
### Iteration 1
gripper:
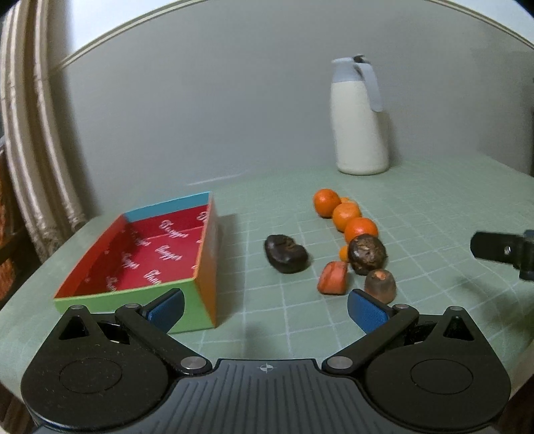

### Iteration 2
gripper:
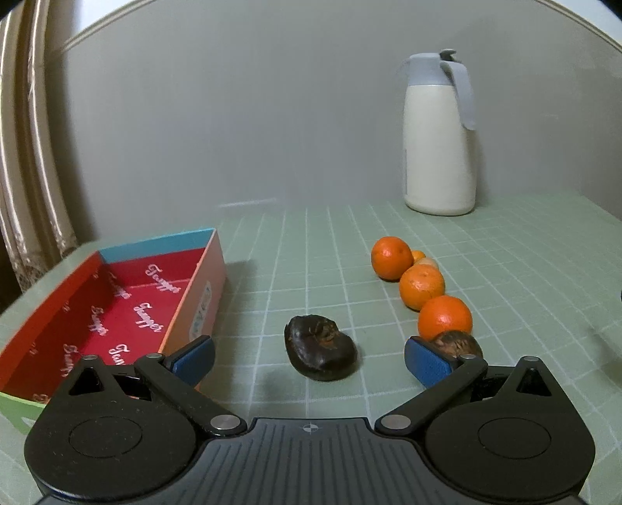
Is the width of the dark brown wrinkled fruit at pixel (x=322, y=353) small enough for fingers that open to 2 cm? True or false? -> false
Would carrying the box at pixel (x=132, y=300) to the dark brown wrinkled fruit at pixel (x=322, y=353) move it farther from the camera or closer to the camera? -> closer
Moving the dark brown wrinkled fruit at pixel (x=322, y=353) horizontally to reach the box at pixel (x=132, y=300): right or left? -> left
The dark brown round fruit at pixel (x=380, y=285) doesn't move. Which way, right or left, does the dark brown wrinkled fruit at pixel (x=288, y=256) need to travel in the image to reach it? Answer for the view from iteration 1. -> right
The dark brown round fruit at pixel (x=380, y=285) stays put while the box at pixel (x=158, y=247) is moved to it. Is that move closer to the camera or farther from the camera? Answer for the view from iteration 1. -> closer
